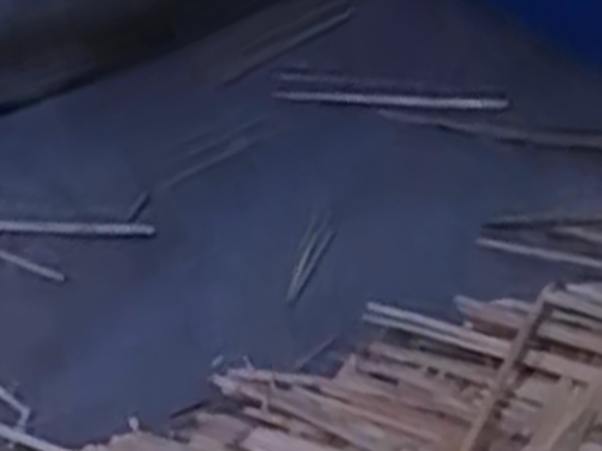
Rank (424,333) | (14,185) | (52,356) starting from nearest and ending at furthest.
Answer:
1. (424,333)
2. (52,356)
3. (14,185)

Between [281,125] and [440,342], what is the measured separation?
0.284 metres

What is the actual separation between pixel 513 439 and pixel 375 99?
14.94 inches

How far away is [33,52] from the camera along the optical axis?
1079mm

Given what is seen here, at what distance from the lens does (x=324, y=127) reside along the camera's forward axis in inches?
36.69

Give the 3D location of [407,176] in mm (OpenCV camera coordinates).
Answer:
(72, -33, 849)

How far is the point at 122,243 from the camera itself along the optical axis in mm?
876

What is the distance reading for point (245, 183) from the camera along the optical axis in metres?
0.877

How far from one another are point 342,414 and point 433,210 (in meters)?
0.184

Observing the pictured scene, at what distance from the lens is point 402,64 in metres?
0.996

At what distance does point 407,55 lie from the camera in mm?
1000

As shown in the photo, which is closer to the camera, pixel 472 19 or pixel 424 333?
pixel 424 333

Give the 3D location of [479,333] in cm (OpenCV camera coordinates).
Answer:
(10.1, 6.1, 71.8)

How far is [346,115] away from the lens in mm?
947

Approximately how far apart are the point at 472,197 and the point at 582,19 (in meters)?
0.215

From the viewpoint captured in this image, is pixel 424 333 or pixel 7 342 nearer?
pixel 424 333

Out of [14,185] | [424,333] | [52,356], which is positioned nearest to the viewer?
[424,333]

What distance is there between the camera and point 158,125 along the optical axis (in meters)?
0.970

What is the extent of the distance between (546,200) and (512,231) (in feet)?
0.117

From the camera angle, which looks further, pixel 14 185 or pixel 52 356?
pixel 14 185

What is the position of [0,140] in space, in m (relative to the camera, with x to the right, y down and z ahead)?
(-0.229, -0.066, 1.002)

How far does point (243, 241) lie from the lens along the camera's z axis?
0.824 meters

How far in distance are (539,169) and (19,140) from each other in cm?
40.6
